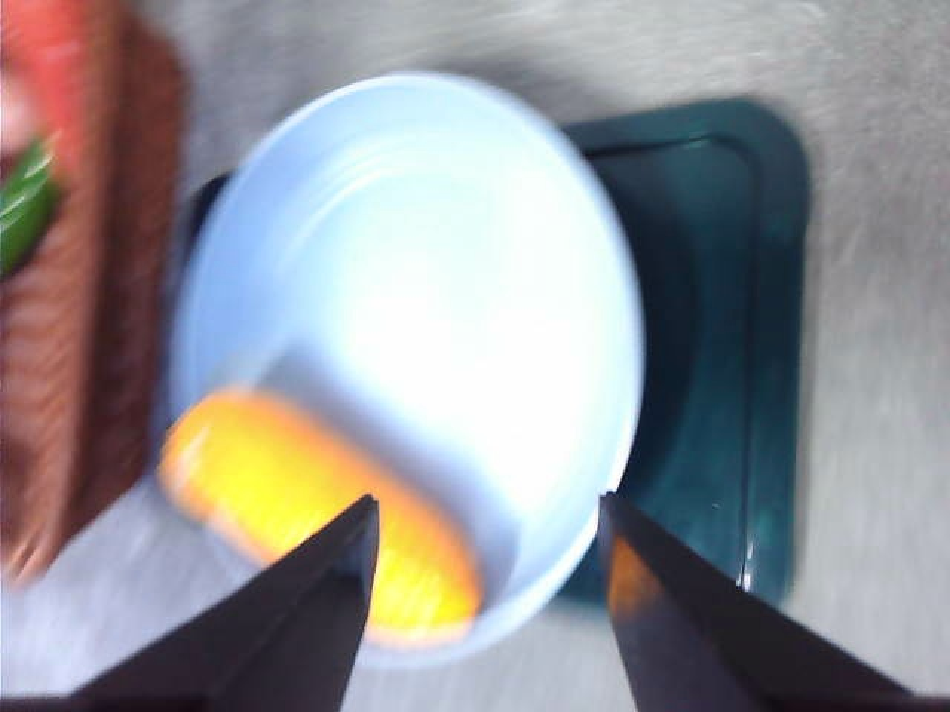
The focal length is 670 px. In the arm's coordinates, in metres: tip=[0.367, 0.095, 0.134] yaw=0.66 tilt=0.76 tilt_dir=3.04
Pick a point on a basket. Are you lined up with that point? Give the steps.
Basket: pixel (74, 341)
Spot straight below the gripper: (670, 488)
Gap right in the picture ≈ -0.223 m
Gap up in the picture ≈ 0.052 m
Picture right, in the arm's axes = (cos(yaw), sin(yaw)) = (cos(0.66), sin(0.66)) = (0.790, 0.613)
Picture up, in the arm's axes = (-sin(yaw), cos(yaw)) = (-0.613, 0.790)
Move = gap right * picture right + gap up * picture up = -0.223 * (0.790, 0.613) + 0.052 * (-0.613, 0.790) = (-0.208, -0.096) m
New position = tip + move = (0.367, 0.095) + (-0.208, -0.096) = (0.159, -0.001) m
Length of the move = sqrt((-0.208)^2 + (-0.096)^2) = 0.229 m
Lined up (within 0.02 m)? 0.229 >= 0.02, so no
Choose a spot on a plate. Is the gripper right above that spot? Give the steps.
Plate: pixel (447, 267)
Spot straight below the gripper: (670, 488)
Gap right in the picture ≈ -0.076 m
Gap up in the picture ≈ 0.077 m
Picture right, in the arm's axes = (cos(yaw), sin(yaw)) = (cos(0.66), sin(0.66)) = (0.790, 0.613)
Picture up, in the arm's axes = (-sin(yaw), cos(yaw)) = (-0.613, 0.790)
Move = gap right * picture right + gap up * picture up = -0.076 * (0.790, 0.613) + 0.077 * (-0.613, 0.790) = (-0.107, 0.014) m
New position = tip + move = (0.367, 0.095) + (-0.107, 0.014) = (0.260, 0.109) m
Length of the move = sqrt((-0.107)^2 + 0.014^2) = 0.108 m
Lined up (within 0.02 m)? 0.108 >= 0.02, so no
